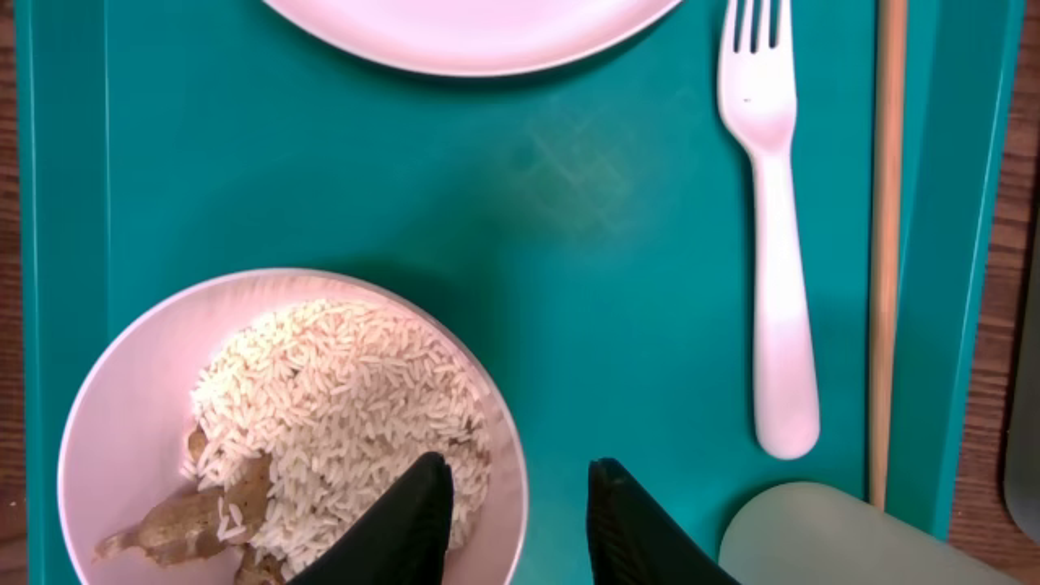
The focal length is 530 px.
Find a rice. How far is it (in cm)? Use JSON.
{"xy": [337, 389], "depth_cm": 16.9}
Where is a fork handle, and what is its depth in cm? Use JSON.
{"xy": [785, 368], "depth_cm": 18.1}
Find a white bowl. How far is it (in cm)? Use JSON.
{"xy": [121, 457], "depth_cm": 14.7}
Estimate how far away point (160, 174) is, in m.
0.176
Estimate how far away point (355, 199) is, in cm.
17.9
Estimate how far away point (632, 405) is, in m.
0.189
